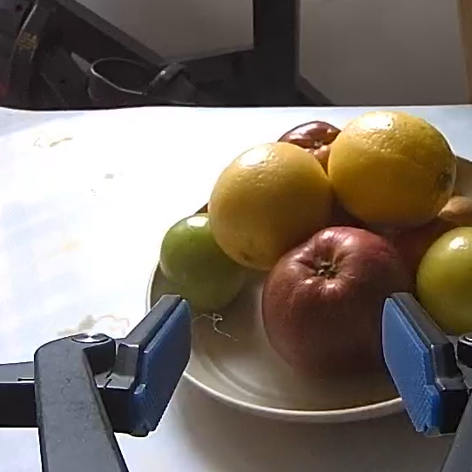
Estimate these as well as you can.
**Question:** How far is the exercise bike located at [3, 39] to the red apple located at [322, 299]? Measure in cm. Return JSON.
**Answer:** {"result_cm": 91.9}

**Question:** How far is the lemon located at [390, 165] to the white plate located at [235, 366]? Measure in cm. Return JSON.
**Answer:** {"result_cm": 11.7}

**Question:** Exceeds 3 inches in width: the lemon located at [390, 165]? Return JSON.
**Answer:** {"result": false}

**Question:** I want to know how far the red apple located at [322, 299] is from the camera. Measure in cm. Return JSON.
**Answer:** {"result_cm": 24.9}

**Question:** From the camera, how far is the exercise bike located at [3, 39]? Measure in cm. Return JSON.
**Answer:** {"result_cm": 99.2}

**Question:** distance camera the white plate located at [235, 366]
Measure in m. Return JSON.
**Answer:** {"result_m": 0.293}

